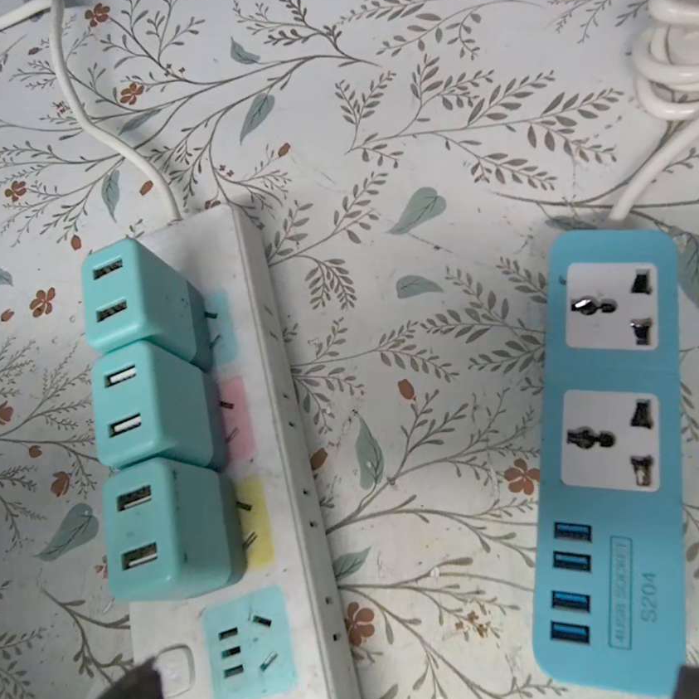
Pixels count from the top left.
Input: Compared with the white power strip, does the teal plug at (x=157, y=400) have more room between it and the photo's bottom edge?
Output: No.
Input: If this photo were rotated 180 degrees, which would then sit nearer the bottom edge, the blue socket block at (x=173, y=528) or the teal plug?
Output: The teal plug.
